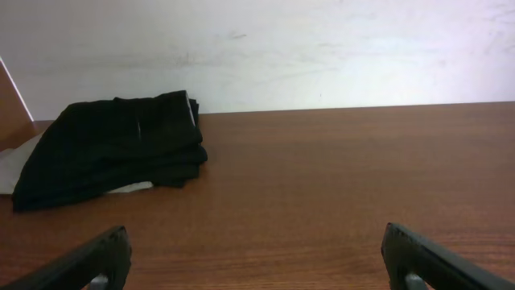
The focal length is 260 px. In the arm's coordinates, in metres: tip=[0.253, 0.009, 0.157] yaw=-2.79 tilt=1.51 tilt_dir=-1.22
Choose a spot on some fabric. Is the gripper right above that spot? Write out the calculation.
Fabric: pixel (117, 143)
Going straight down, the gripper lands: below the image
Offset right in the image ≈ -0.230 m
Offset up in the image ≈ 0.294 m
Image right, in the arm's axes = (cos(yaw), sin(yaw)) = (cos(-2.79), sin(-2.79)) = (-0.939, -0.344)
Image up, in the arm's axes = (-sin(yaw), cos(yaw)) = (0.344, -0.939)
Move = offset right × image right + offset up × image up = -0.230 × (-0.939, -0.344) + 0.294 × (0.344, -0.939) = (0.317, -0.197) m
Target = tip + move = (0.253, 0.009) + (0.317, -0.197) = (0.570, -0.188) m
Length of the move = √(0.317² + (-0.197)²) = 0.373 m
Lined up (within 0.02 m)? 0.373 ≥ 0.02, so no
